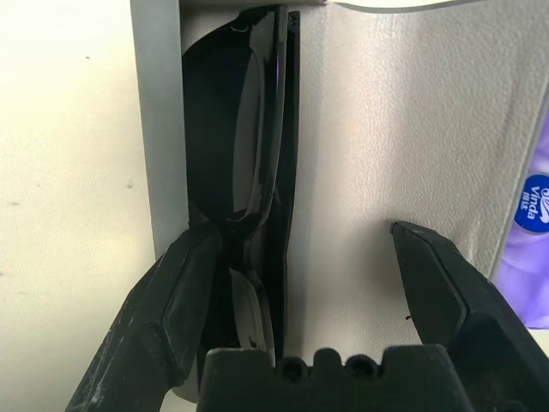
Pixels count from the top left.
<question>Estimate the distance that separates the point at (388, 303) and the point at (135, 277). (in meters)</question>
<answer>0.107 m</answer>
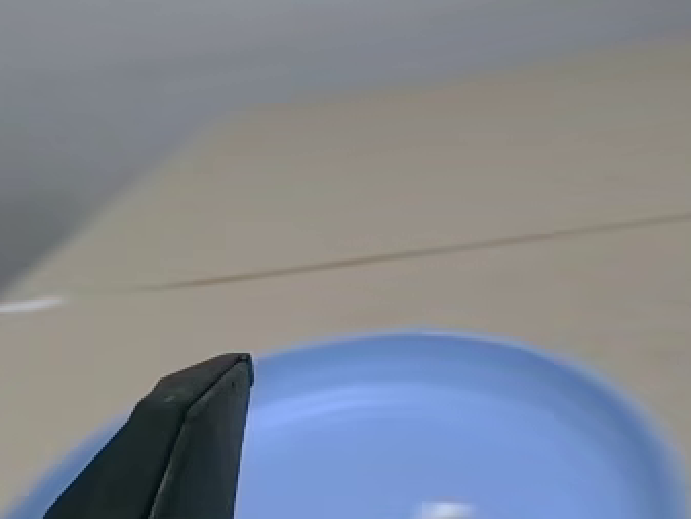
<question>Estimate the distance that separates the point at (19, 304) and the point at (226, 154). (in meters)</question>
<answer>0.353 m</answer>
